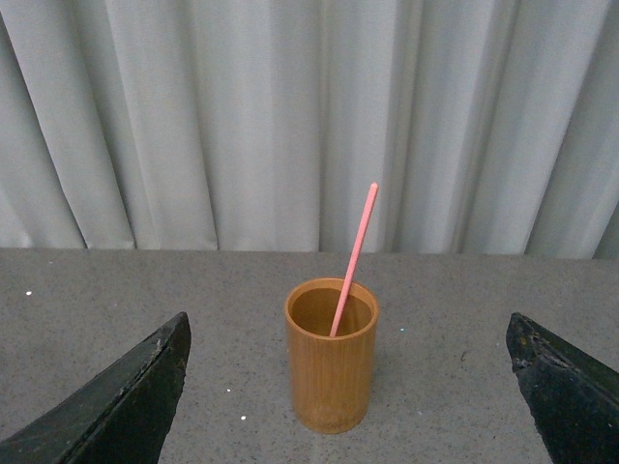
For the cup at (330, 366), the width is 7 centimetres.
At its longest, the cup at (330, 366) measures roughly 15 centimetres.
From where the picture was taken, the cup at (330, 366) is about 32 centimetres away.
